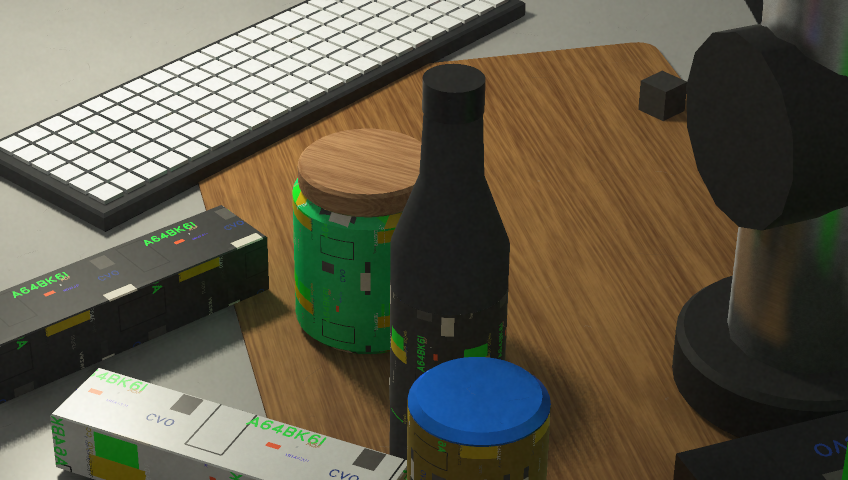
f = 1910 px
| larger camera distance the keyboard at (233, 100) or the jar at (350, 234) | the keyboard |
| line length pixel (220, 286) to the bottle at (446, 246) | 9.9 in |
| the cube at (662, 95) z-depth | 53.2 in |
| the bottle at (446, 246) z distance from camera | 36.7 in |
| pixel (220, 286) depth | 45.0 in |
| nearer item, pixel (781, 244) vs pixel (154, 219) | pixel (781, 244) |
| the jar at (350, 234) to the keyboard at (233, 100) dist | 12.4 in |
